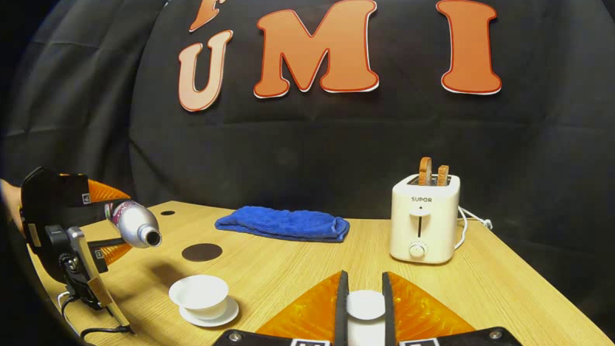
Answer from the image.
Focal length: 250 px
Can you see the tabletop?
yep
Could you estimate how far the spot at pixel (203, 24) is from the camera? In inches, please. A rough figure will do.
31 inches
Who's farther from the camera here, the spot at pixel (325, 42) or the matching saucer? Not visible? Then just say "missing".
the spot at pixel (325, 42)
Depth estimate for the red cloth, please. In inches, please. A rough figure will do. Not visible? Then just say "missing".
missing
